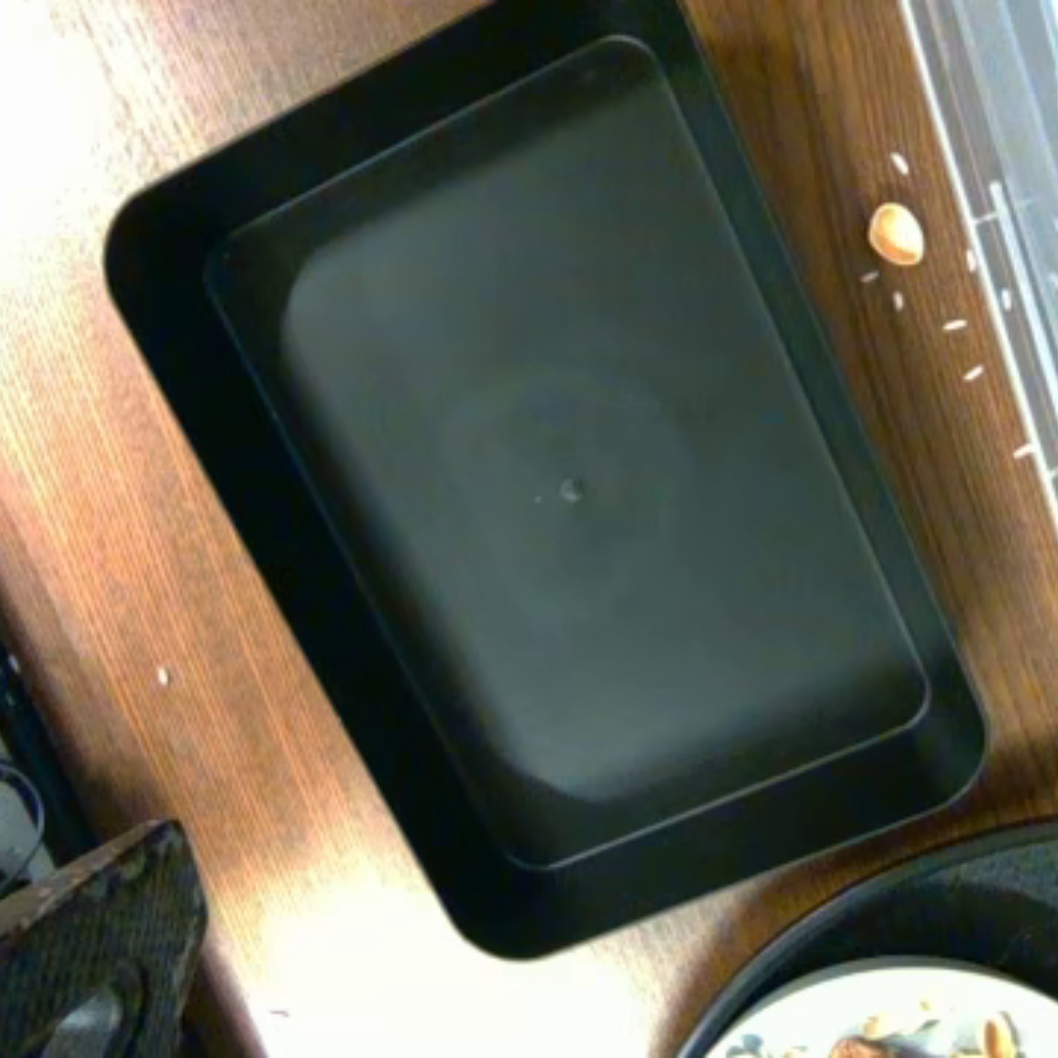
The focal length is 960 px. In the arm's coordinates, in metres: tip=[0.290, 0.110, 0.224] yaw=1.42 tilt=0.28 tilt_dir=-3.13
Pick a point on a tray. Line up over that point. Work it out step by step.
Tray: at (462, 298)
Going straight down, the gripper lands at: (698, 508)
Gap right in the image ≈ -0.078 m
Gap up in the image ≈ 0.069 m
Image right, in the arm's axes = (cos(yaw), sin(yaw)) = (cos(1.42), sin(1.42)) = (0.150, 0.989)
Image up, in the arm's axes = (-sin(yaw), cos(yaw)) = (-0.989, 0.150)
Move = gap right × image right + gap up × image up = -0.078 × (0.150, 0.989) + 0.069 × (-0.989, 0.150) = (-0.080, -0.067) m
Goal = tip + move = (0.290, 0.110) + (-0.080, -0.067) = (0.210, 0.043) m
Distance to move = √((-0.080)² + (-0.067)²) = 0.104 m
Lined up before the move (within 0.02 m)? 0.104 ≥ 0.02, so no
